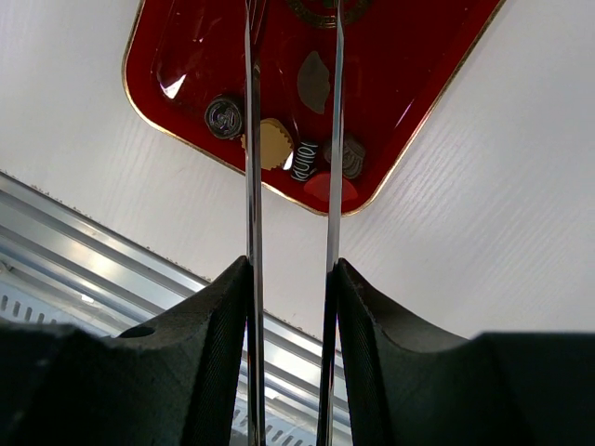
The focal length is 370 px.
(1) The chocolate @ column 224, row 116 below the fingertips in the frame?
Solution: No
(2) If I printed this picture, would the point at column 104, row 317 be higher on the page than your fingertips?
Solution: No
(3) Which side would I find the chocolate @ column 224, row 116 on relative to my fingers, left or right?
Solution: Left
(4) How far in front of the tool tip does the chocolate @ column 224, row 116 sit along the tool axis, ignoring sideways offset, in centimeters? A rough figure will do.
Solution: Roughly 10 cm
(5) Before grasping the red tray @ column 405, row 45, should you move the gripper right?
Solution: Yes
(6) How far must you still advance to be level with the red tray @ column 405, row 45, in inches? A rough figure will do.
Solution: Roughly 5 in
